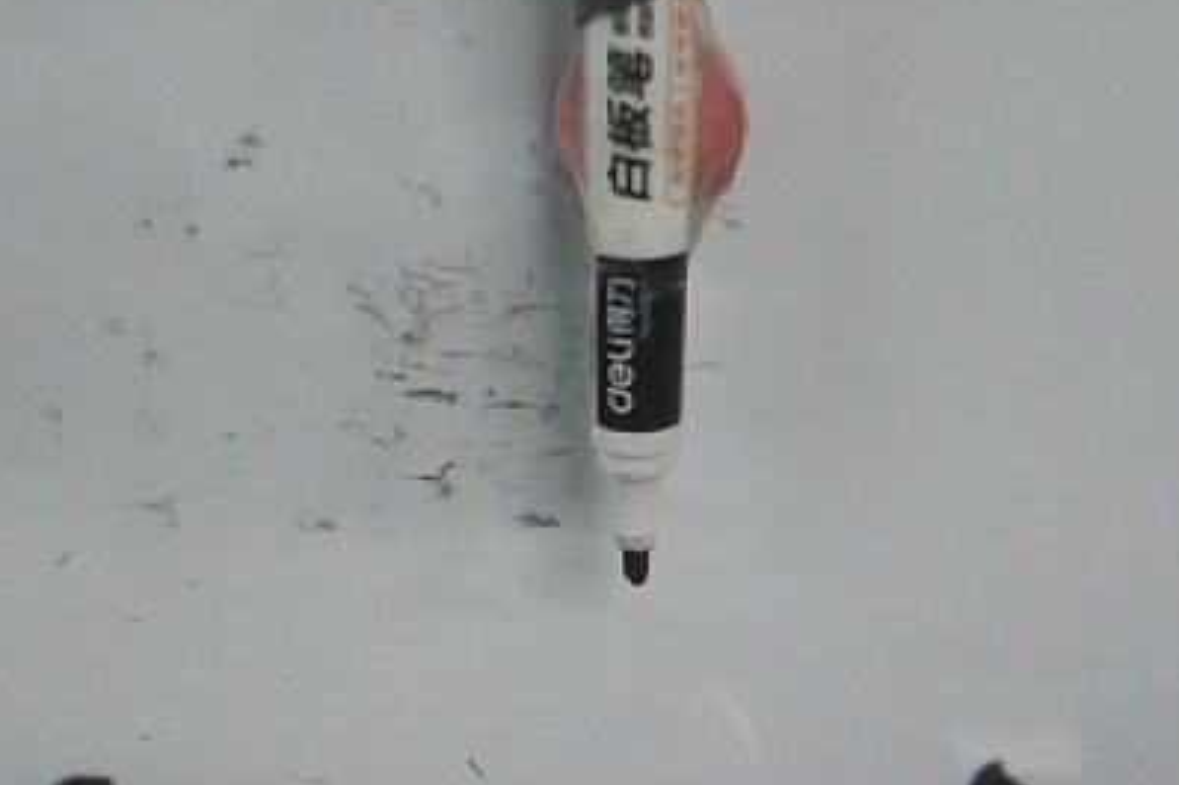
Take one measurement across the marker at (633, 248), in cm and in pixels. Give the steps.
Physical size ≈ 1.4 cm
Edge pixels: (593, 248), (688, 248)
Size in pixels = 688 − 593 = 95 px
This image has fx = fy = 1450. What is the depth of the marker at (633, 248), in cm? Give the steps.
Depth = focal length × physical size / size in pixels = 1450 × 1.4 / 95 = 21.4 cm
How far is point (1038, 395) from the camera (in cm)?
25.6
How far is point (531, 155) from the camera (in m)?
0.235
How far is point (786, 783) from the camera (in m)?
0.293
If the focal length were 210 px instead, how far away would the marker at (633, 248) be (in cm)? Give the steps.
Depth = focal length × physical size / size in pixels = 210 × 1.4 / 95 = 3.1 cm
